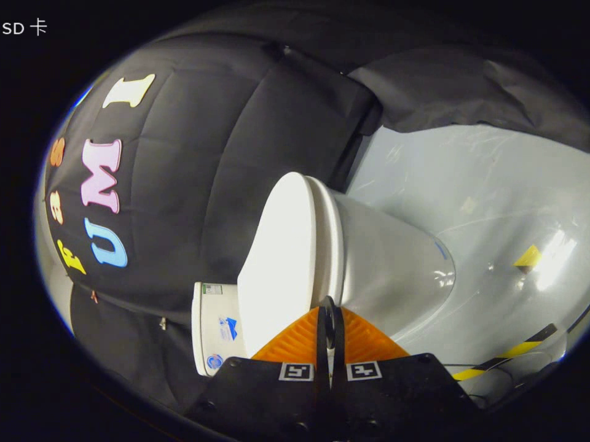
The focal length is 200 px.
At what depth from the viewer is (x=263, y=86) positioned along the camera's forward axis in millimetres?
612

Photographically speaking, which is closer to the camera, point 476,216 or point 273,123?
point 476,216

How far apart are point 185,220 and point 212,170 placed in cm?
30.1

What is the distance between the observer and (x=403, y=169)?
515mm

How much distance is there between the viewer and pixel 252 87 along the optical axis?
1.975ft

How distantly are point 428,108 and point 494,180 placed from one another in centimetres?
38.7

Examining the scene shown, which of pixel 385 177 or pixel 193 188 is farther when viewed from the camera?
pixel 193 188

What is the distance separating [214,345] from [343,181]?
3.171 feet

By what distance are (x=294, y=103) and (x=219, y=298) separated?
2.955 feet

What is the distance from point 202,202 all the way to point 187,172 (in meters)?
0.177

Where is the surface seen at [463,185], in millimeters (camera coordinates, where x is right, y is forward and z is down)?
(375, 319, -99)

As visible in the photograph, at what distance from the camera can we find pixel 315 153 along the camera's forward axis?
0.886 metres

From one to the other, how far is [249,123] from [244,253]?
757 mm

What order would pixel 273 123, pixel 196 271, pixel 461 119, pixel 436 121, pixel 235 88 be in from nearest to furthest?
pixel 461 119 < pixel 436 121 < pixel 235 88 < pixel 273 123 < pixel 196 271

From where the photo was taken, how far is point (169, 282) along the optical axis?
98.3 centimetres

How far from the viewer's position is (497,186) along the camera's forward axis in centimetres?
22.6

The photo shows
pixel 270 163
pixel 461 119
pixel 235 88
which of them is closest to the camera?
pixel 461 119

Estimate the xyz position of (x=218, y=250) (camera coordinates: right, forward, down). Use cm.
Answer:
(-41.9, 100.3, 17.8)

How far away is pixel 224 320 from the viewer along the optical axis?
1.642 ft

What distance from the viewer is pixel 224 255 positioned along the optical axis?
103.0 cm

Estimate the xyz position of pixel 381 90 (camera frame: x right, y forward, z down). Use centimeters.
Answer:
(30.3, 55.5, -60.1)

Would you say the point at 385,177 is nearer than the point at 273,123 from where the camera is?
Yes

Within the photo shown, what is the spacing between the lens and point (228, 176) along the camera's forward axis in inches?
31.91
